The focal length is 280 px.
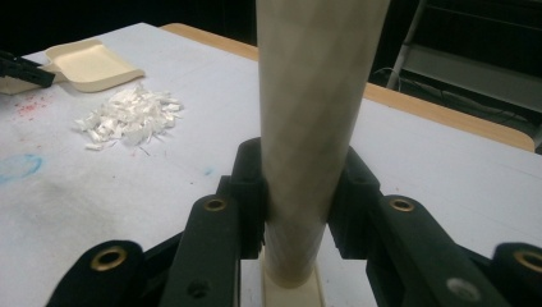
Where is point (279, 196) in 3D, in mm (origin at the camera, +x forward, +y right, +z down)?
(85, 3, 13)

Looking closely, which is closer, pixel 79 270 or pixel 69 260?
pixel 79 270

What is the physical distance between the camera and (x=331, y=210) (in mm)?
92

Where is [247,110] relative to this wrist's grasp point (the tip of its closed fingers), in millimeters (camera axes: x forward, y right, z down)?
(291, -42, -71)

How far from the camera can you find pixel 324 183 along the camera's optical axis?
8.0cm

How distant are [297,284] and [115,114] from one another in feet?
1.061

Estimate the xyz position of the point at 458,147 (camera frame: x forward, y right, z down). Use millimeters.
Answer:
(365, 249, -9)

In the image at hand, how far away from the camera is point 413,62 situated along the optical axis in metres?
1.515

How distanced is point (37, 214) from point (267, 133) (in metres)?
0.289

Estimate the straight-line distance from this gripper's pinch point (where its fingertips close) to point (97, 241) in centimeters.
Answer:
21.5

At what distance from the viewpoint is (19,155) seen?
311mm

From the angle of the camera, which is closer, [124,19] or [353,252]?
[353,252]

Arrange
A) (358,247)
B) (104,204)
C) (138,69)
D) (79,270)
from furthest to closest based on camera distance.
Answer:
(138,69) > (104,204) > (358,247) > (79,270)

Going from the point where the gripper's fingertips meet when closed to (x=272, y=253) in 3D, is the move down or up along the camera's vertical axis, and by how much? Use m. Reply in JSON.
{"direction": "down", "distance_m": 0.032}

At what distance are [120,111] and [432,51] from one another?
1.587 meters

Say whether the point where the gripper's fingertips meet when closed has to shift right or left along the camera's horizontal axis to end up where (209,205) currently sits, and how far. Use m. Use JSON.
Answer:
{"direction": "left", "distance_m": 0.025}

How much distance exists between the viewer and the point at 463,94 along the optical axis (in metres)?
1.707

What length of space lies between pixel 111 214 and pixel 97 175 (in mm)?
59

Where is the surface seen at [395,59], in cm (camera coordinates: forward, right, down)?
(157.2, 71.6, -54.0)

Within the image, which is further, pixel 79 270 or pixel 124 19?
pixel 124 19

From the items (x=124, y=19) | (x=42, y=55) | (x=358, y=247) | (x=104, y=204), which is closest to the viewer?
(x=358, y=247)

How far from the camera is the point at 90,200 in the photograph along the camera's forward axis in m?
0.271

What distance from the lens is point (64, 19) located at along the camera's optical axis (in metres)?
0.795

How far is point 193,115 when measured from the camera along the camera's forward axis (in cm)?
38.6

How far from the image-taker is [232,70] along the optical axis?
0.493m

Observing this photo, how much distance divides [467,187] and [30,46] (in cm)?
102.4

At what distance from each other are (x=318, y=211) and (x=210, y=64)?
47.4 cm
